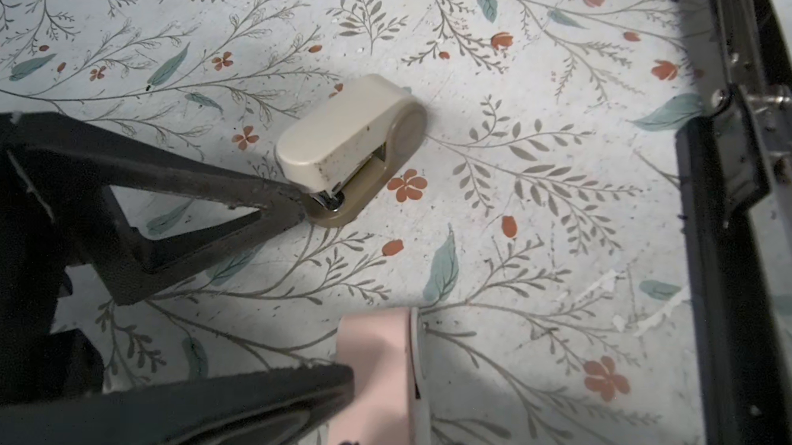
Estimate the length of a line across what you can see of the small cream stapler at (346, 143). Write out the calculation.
Physical span: about 4.2 cm
Opposite edges: (313, 110), (386, 182)
Span in the image = sqrt((386 - 313)^2 + (182 - 110)^2) = 103 px
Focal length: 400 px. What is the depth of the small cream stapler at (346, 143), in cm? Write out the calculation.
Depth = focal length * physical span / span in the image = 400 * 4.2 / 103 = 16.3 cm
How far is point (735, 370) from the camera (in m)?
0.124
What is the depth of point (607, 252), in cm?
15.5
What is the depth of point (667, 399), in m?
0.131
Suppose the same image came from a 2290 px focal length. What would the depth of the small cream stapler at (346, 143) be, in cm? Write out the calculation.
Depth = focal length * physical span / span in the image = 2290 * 4.2 / 103 = 93.4 cm
